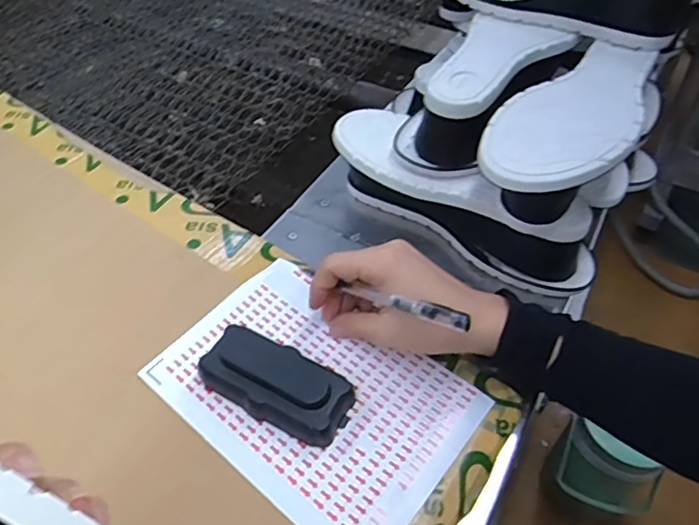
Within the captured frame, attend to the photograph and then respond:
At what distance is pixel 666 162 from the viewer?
4.748 feet

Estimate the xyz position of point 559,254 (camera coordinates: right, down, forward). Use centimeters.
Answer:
(18.1, -0.7, 48.5)

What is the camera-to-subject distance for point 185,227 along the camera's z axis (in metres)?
0.510

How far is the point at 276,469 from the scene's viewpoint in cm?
36.3

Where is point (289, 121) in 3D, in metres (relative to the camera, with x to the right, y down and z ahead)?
(-0.074, -0.171, 0.668)

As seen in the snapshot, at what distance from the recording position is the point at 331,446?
1.226 ft

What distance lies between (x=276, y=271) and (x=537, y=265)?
223 mm

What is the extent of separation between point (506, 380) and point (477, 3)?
333 mm

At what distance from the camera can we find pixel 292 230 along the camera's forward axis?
518mm

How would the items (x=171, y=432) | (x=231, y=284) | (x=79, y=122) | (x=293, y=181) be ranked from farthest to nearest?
(x=293, y=181) > (x=79, y=122) > (x=231, y=284) > (x=171, y=432)

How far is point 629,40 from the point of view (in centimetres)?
46.2

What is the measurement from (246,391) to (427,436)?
12.5 cm

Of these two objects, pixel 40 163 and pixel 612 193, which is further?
pixel 40 163

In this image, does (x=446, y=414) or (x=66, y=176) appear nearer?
(x=446, y=414)

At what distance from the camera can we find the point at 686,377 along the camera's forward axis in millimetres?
384

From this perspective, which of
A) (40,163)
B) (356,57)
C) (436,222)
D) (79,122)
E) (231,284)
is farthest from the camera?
(356,57)

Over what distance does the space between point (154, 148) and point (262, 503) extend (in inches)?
16.75

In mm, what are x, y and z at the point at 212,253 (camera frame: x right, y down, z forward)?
(-120, -8, 485)

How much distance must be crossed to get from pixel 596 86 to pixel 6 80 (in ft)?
2.350

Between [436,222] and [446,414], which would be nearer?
[446,414]

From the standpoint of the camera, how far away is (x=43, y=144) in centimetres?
59.8

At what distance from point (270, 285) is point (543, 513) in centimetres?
91.5

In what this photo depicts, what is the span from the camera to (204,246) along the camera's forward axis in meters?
0.490
